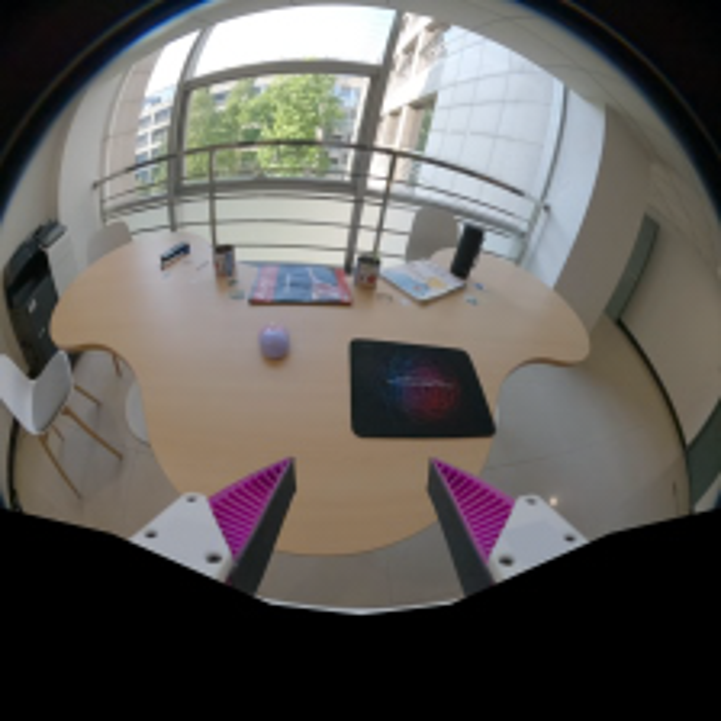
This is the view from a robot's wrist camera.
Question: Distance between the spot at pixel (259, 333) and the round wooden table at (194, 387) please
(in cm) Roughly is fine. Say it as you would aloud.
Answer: Twenty centimetres.

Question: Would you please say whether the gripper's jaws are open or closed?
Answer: Open.

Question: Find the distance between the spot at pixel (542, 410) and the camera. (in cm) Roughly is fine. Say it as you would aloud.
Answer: One hundred fifty-nine centimetres.

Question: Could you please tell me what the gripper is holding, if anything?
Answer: Nothing; it is empty.

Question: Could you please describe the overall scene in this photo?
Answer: A light wooden table with a curved outline stands in a bright room, in front of large windows with a metal railing. Several items rest on it, including a rounded purple object, a dark mat with a red and blue design, and some containers and flat printed items towards the back. White chairs stand around the table, and trees and buildings are visible outside.

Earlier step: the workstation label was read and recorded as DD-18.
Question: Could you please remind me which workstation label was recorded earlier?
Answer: DD-18

